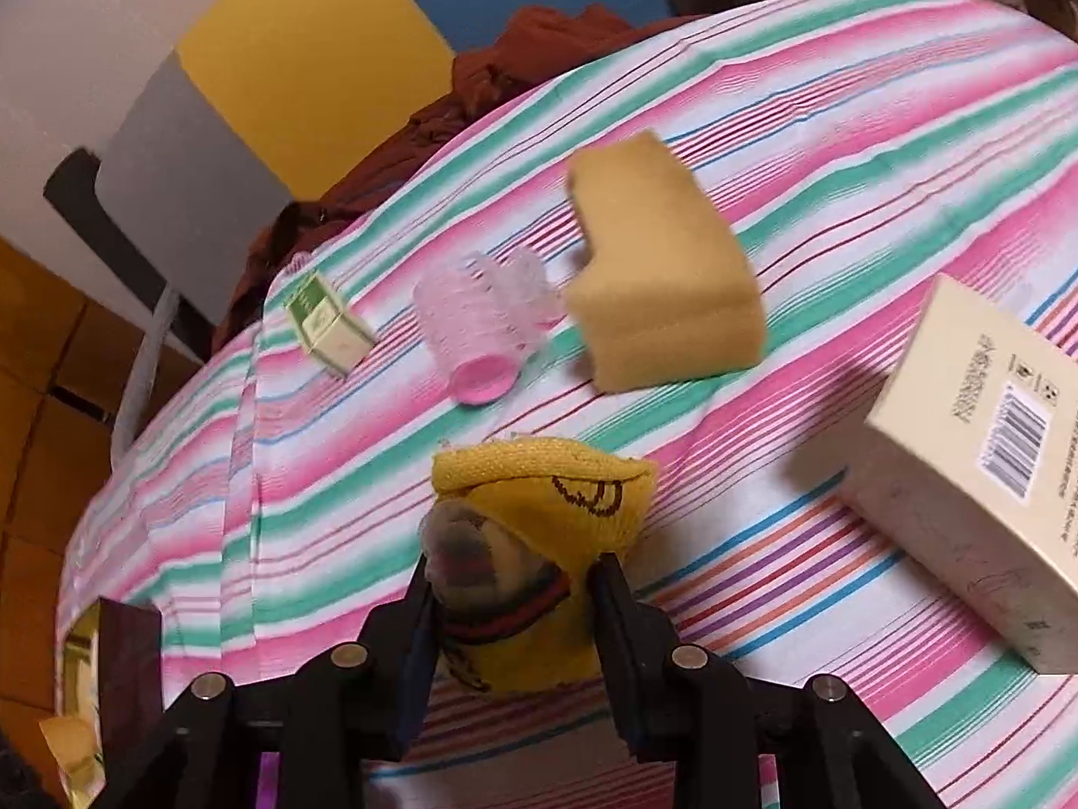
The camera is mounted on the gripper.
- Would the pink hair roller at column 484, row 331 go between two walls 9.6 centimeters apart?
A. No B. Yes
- B
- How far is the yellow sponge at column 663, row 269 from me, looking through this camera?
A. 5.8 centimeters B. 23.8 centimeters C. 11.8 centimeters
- C
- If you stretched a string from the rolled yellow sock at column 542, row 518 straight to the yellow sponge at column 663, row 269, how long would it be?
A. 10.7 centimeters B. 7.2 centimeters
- B
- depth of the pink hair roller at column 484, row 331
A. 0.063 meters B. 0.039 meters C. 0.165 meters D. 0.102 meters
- C
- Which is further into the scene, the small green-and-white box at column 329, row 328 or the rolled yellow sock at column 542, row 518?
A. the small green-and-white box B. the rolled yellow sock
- A
